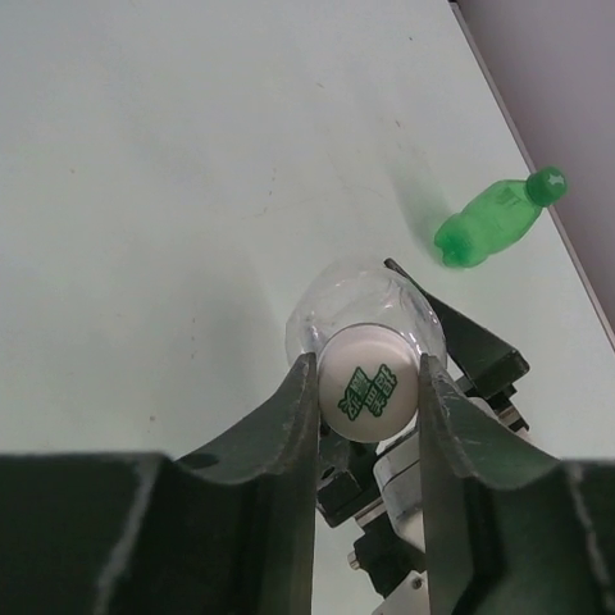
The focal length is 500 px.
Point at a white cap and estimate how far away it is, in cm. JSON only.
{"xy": [369, 396], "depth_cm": 14.1}
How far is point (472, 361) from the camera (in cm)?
21.2
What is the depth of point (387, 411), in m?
0.14
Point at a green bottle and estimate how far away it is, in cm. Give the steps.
Position in the image: (491, 222)
Edges: (481, 191), (520, 240)
Apparent size = √((520 - 481)² + (240 - 191)²) = 63 px
Real size ≈ 6.0 cm
Distance = focal length × real size / apparent size = 500 × 6.0 / 63 = 47.6 cm
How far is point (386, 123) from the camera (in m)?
0.58
